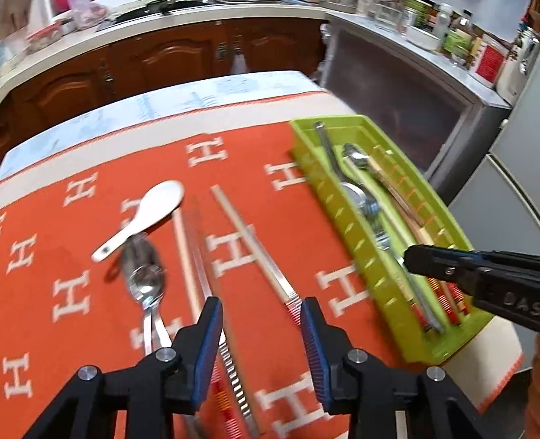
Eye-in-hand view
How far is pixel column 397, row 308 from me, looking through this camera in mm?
About 197 mm.
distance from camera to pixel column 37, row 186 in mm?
About 281 mm.
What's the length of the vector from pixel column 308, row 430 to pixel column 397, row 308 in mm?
About 124 mm.
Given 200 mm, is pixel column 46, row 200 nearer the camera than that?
No.
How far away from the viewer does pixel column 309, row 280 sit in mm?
About 238 mm.
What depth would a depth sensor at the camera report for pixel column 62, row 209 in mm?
About 260 mm.
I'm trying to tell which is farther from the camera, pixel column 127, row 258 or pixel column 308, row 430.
Pixel column 127, row 258.
